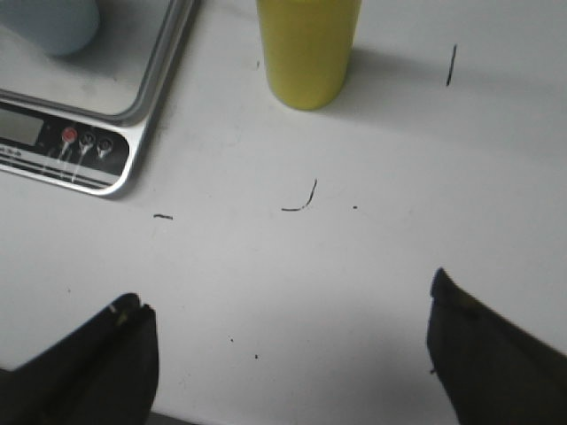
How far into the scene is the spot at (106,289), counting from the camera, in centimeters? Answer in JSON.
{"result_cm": 32.5}
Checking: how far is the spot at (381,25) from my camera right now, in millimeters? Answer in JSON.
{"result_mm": 363}
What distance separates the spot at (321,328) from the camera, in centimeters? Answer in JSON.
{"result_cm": 31.5}
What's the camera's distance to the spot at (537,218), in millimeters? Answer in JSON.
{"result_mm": 325}
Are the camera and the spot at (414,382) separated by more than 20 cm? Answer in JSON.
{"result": true}
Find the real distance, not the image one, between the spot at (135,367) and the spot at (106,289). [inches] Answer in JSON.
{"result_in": 9.6}
